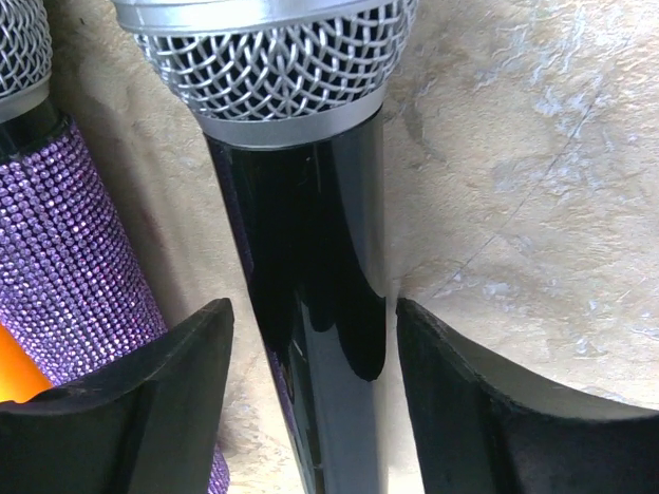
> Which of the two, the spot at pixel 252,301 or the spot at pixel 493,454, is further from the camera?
the spot at pixel 252,301
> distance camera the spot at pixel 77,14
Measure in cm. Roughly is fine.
approximately 11 centimeters
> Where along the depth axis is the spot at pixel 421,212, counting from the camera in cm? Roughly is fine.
approximately 13 centimeters
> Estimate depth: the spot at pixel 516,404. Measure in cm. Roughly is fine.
approximately 7 centimeters
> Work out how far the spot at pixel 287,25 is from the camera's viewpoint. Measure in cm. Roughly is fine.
approximately 7 centimeters
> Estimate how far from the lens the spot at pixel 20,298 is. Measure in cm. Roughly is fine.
approximately 11 centimeters
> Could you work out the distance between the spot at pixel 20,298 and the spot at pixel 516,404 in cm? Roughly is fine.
approximately 12 centimeters
